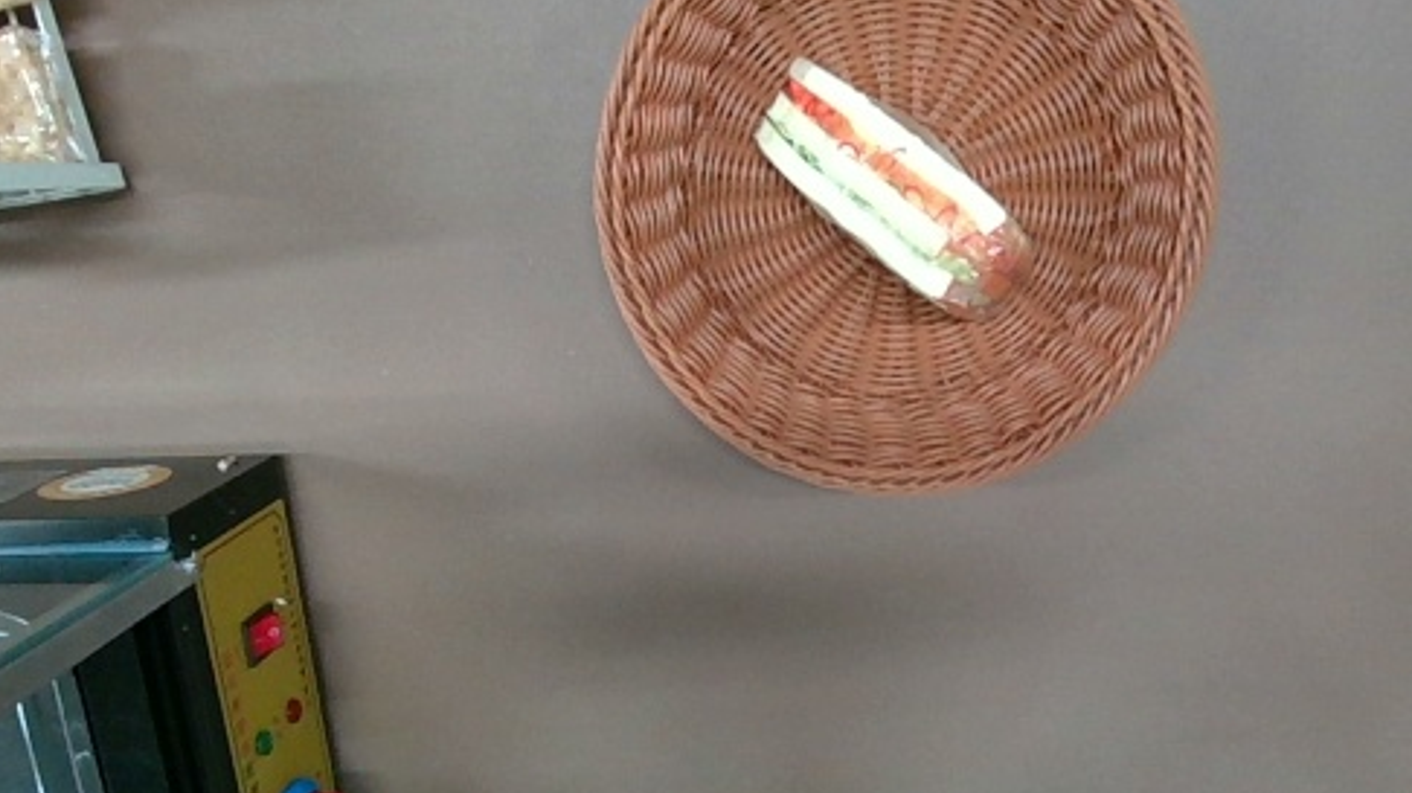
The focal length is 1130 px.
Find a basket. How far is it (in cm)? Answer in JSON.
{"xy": [721, 347], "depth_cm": 58.8}
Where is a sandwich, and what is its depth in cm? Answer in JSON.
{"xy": [887, 181], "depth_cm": 49.0}
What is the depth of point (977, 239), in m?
0.466
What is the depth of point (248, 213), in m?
0.596
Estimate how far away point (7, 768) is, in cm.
58.2
